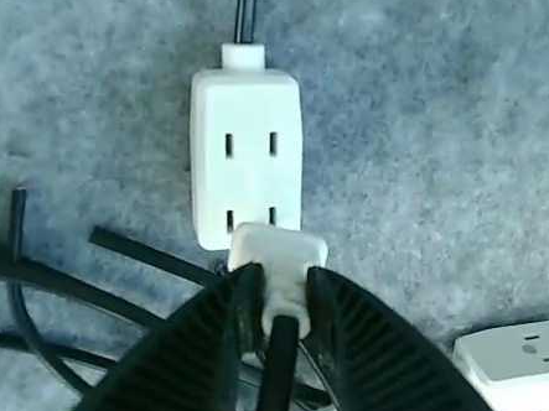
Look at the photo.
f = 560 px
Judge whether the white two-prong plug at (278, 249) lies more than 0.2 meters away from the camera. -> No.
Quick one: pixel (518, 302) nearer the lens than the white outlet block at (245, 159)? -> No.
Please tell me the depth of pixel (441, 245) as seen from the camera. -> ~0.200 meters.
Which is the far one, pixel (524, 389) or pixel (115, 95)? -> Pixel (524, 389).
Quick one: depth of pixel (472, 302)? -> ~0.211 meters.
